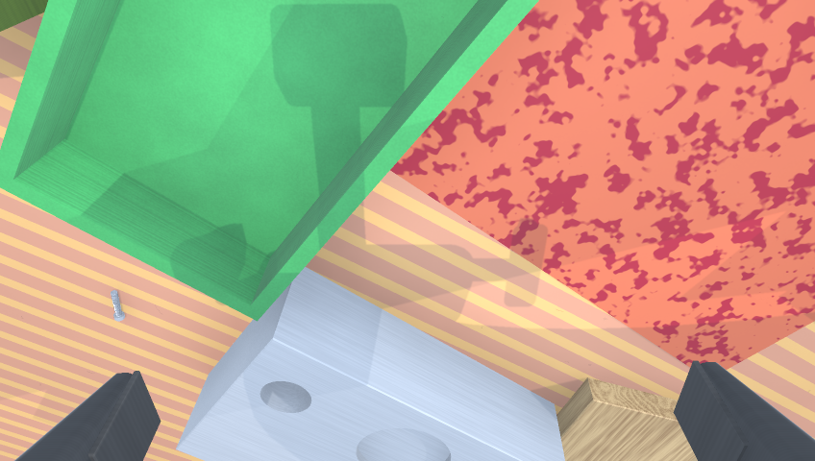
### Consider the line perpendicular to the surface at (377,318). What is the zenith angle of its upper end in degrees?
90

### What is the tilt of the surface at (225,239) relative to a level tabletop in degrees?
90

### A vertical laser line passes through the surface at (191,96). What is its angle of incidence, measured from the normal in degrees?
0

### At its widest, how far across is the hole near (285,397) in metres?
0.02

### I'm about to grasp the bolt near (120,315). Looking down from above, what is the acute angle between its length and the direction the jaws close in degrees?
79

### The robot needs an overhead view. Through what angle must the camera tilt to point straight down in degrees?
37

